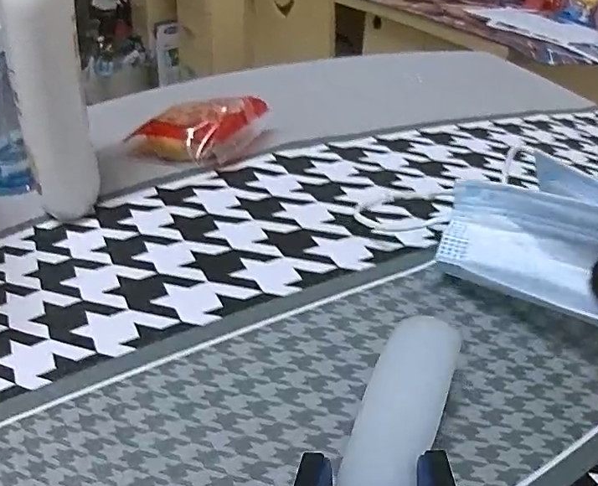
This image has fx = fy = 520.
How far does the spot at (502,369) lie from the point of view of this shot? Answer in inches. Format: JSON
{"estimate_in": 6.9}

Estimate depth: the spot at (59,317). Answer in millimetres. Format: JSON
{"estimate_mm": 199}

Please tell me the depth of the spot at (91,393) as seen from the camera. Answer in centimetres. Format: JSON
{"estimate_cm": 16.8}

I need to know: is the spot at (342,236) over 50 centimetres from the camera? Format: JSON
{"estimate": false}

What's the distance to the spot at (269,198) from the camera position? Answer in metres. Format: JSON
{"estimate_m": 0.267}

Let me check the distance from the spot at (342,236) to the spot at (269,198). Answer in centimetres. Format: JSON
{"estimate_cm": 4.9}

